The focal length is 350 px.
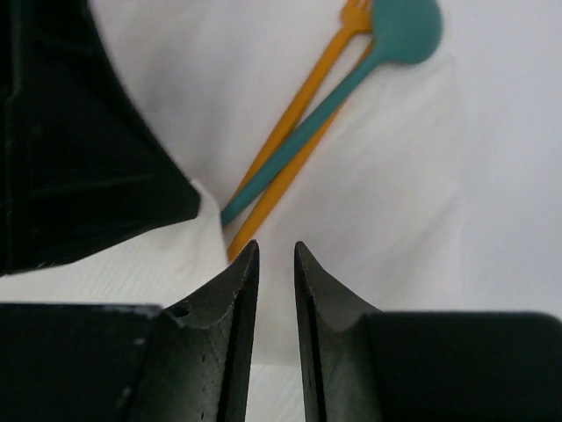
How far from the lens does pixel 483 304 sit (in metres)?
0.165

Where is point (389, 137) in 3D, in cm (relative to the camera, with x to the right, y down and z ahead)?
(5.5, -3.7, 17.6)

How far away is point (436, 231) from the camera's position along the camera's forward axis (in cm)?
17.0

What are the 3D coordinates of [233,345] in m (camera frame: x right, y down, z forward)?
(-0.010, 0.027, 0.069)

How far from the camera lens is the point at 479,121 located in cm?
17.1

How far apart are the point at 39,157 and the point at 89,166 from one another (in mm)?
15

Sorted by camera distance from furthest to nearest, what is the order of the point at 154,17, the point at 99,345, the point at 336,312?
the point at 154,17, the point at 336,312, the point at 99,345

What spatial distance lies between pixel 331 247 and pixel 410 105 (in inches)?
3.29

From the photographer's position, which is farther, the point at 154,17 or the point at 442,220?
the point at 154,17

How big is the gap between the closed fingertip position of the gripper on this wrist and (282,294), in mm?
38

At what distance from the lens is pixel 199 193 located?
0.545ft

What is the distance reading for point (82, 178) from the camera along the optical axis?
0.365ft

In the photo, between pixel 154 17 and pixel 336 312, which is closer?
pixel 336 312

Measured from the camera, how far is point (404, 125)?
17.6 centimetres

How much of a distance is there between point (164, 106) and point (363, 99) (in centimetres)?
10.9

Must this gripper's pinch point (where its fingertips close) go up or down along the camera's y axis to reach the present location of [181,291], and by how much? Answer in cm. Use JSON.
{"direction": "down", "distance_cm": 2.6}

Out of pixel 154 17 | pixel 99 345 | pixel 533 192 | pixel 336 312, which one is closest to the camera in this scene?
pixel 99 345

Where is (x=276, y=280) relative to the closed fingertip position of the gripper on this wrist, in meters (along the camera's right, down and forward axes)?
(0.000, 0.018, 0.030)

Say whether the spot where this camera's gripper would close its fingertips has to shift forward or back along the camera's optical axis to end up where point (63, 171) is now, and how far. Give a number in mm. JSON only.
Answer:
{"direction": "back", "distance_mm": 44}

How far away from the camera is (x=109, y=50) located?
200 millimetres

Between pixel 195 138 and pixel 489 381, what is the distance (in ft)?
0.595

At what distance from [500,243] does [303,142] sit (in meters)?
0.109

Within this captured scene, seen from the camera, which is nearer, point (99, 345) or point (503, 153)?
point (99, 345)

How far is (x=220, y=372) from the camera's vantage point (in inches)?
2.28

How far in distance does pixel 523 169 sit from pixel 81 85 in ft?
0.626

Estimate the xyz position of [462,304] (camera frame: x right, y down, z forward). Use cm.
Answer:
(8.8, 4.6, 16.6)

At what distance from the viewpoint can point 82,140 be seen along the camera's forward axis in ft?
0.353
